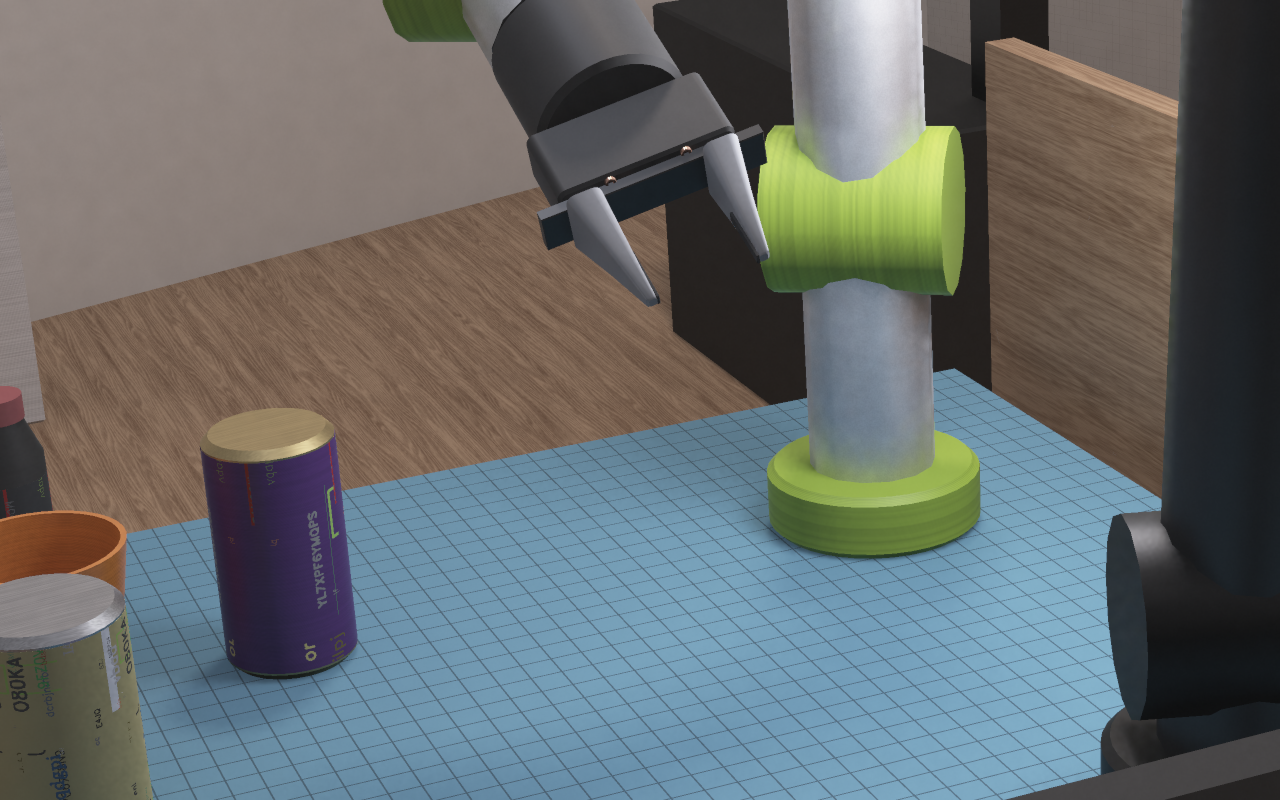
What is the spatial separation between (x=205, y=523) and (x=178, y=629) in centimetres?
14.2

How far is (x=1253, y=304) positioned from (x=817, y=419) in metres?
0.448

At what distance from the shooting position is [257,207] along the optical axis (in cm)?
424.4

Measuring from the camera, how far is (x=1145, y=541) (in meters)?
1.119

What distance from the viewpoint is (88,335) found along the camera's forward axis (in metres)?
3.978

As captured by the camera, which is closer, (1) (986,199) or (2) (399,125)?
(1) (986,199)

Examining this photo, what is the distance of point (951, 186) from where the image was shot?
4.654 feet

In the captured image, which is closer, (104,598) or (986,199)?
(104,598)

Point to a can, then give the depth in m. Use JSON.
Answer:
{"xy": [279, 542], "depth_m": 1.330}

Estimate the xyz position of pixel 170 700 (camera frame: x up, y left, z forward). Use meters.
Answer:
(-0.147, 0.230, 1.346)

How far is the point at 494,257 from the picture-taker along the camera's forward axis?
4209 millimetres

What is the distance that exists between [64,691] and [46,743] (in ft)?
0.082

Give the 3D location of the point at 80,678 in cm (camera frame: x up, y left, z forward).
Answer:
(-11.9, 23.9, 117.1)

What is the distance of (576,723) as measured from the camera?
1.295 metres

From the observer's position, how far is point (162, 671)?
1377mm

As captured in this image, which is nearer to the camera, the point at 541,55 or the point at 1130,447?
the point at 541,55

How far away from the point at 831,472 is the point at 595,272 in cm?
265.4

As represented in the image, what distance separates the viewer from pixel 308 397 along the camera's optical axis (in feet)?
12.044
